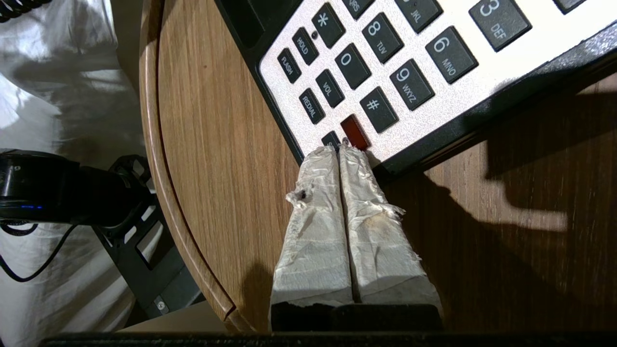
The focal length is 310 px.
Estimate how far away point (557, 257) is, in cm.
12.4
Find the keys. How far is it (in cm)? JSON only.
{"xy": [353, 67], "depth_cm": 11.8}
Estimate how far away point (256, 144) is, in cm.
20.8
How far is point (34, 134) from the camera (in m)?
0.49
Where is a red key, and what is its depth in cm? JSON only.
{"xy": [355, 132], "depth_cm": 12.5}
